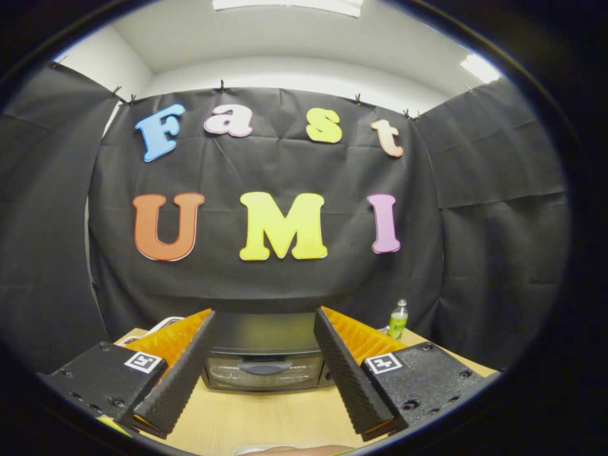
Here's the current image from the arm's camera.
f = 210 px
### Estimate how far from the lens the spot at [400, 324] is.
Approx. 562mm.

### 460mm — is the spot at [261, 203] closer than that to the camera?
Nope.

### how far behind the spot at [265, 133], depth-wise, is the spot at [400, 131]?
Approx. 253mm.

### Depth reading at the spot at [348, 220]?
Approx. 918mm.

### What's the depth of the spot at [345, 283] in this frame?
Approx. 825mm.

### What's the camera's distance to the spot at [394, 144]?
Approx. 1129mm.

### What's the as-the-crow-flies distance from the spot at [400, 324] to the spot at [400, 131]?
Approx. 1330mm.

